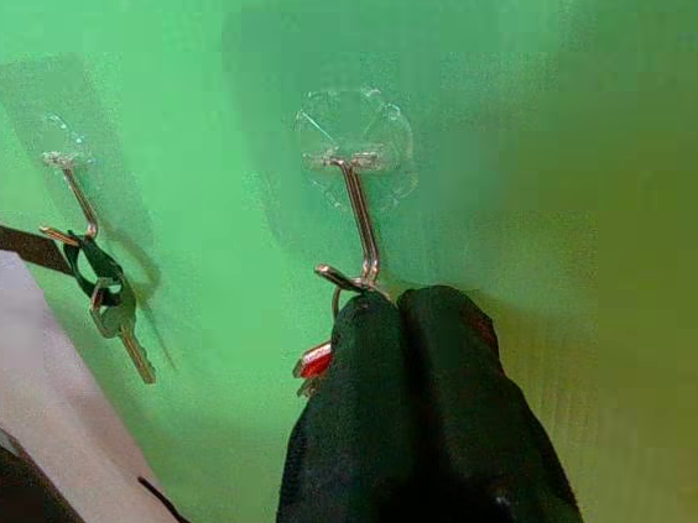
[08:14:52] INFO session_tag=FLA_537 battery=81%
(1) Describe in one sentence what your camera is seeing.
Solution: Two clear wall hooks with metal prongs are mounted on a green surface, with a key hanging from the left one and dark gripper fingers holding something with a red part at the other.
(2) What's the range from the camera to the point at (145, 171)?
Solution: About 13.3 cm.
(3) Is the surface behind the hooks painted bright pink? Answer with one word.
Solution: No
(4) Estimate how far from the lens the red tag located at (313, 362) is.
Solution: About 10.9 cm.
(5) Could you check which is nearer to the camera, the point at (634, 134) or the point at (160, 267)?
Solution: The point at (634, 134).
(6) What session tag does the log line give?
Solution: FLA_537
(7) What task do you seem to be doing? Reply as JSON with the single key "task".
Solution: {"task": "hanging keys on a wall hook or taking them off it"}
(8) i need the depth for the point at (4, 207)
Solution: About 19.5 cm.
